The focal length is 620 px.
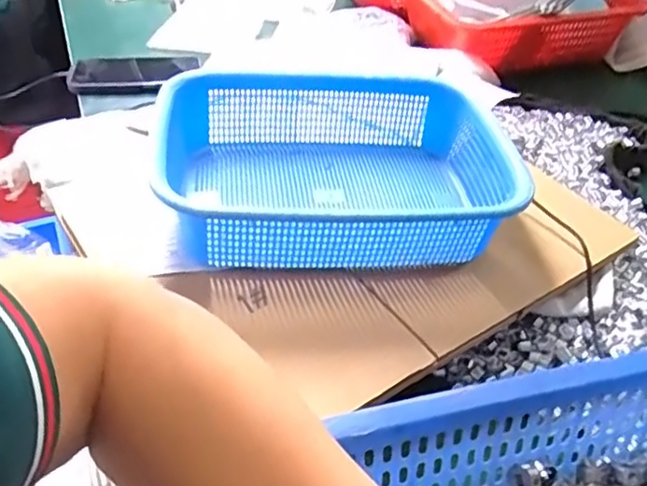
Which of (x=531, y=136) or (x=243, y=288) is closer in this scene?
(x=243, y=288)

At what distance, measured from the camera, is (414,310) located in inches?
18.16

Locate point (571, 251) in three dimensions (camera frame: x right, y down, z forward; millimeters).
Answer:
(205, 7, 509)

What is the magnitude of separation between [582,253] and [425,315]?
15.9 cm

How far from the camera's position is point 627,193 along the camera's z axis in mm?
644

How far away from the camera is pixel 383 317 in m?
0.45

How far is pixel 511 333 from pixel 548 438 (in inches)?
5.30

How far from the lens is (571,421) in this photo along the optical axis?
37.8cm

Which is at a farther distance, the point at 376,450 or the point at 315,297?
the point at 315,297

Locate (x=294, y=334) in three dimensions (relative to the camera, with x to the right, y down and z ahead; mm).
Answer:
(-21, 65, 438)

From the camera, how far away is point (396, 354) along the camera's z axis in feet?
1.40

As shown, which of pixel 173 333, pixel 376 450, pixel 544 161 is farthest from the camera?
pixel 544 161

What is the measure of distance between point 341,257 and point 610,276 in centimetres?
23.8

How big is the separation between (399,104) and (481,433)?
327mm

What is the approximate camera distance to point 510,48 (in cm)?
79.8

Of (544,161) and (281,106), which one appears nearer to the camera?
(281,106)

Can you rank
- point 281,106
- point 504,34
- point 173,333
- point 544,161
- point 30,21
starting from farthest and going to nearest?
point 30,21, point 504,34, point 544,161, point 281,106, point 173,333

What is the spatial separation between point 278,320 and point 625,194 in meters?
0.41

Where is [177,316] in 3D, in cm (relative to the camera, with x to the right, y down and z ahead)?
(-6.4, 3.2, 26.9)

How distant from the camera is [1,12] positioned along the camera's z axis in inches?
46.75

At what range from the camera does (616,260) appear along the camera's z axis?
1.829 feet

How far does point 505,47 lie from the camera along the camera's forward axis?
79.3 cm

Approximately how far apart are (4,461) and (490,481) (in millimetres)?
289
